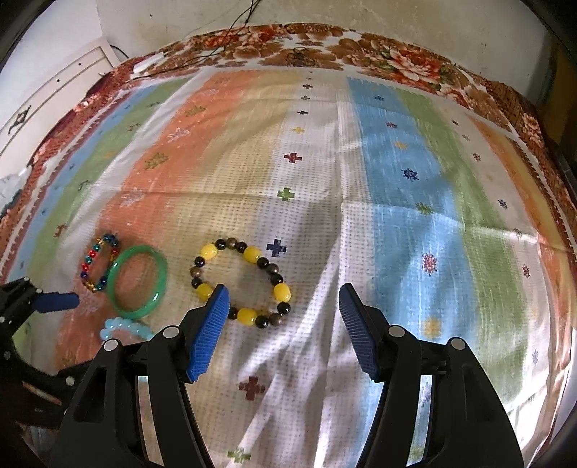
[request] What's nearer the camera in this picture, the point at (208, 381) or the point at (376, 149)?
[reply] point at (208, 381)
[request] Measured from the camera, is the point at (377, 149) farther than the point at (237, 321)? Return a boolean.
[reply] true
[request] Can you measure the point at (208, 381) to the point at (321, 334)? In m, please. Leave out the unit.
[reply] 0.091
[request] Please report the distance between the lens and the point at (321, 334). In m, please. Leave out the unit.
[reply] 0.148
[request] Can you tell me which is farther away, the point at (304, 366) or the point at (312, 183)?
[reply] point at (312, 183)
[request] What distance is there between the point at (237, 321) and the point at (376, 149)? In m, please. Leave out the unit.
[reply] 0.250
